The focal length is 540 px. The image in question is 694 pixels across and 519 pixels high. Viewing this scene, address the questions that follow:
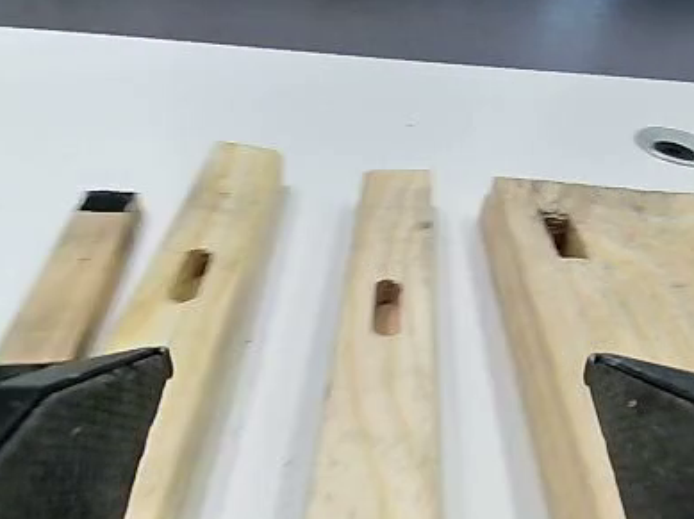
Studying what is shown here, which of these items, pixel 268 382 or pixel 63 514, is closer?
pixel 63 514

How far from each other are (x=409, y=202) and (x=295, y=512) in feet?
0.511

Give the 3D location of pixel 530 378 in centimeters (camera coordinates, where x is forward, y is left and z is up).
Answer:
(18.6, -6.6, -4.3)

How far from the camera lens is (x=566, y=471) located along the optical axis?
147 millimetres

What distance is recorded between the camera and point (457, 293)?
0.241 m

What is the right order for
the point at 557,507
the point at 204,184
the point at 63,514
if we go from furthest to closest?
the point at 204,184 → the point at 557,507 → the point at 63,514

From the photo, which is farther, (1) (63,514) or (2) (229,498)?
(2) (229,498)

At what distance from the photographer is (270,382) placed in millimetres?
195

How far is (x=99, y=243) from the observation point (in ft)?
0.761

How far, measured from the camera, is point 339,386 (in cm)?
16.8

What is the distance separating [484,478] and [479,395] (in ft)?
0.118

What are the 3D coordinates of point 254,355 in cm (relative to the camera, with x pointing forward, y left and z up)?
(20.5, 3.5, -3.7)

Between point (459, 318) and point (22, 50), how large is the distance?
38.7 centimetres

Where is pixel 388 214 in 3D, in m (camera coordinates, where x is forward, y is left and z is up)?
(0.252, -0.019, 0.020)

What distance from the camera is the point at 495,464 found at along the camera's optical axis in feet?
0.552

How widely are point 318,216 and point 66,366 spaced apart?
21.2 centimetres

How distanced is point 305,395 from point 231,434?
1.15 inches

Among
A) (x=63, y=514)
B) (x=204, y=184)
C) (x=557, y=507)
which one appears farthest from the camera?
(x=204, y=184)

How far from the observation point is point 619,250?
231 mm

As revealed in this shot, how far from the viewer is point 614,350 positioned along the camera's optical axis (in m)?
0.180

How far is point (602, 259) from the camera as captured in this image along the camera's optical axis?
22.5cm

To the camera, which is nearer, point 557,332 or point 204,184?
point 557,332
